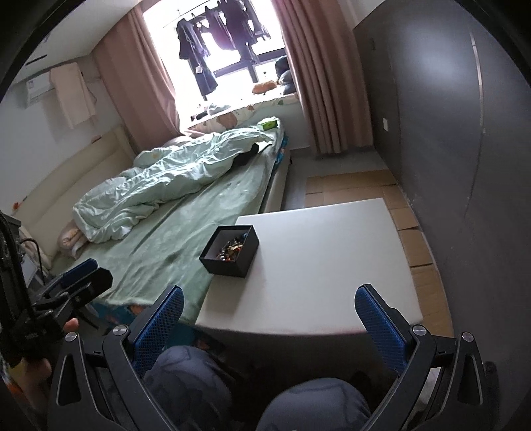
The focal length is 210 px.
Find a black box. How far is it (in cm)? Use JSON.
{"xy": [236, 268], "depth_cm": 42.2}
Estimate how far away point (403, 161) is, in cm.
99.4
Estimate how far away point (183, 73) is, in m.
1.876
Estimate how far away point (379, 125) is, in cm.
127.9
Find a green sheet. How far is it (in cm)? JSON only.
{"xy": [159, 253], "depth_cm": 60.7}
